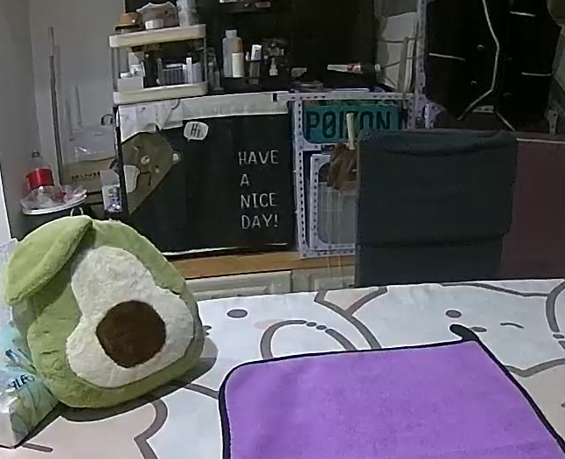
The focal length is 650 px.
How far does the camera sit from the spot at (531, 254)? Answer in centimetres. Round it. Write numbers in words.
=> Two hundred twenty-three centimetres.
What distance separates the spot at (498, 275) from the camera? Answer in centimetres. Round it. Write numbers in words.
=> One hundred fifty-nine centimetres.
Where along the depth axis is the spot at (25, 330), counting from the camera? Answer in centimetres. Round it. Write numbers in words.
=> Fifty-nine centimetres.
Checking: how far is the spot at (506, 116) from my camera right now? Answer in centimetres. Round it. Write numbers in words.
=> Two hundred twenty-seven centimetres.
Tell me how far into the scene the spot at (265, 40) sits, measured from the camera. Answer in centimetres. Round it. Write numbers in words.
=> Two hundred thirty-four centimetres.
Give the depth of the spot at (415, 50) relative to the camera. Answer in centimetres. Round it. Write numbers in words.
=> Two hundred twenty-six centimetres.
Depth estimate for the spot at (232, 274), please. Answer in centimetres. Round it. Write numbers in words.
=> Two hundred thirty-nine centimetres.
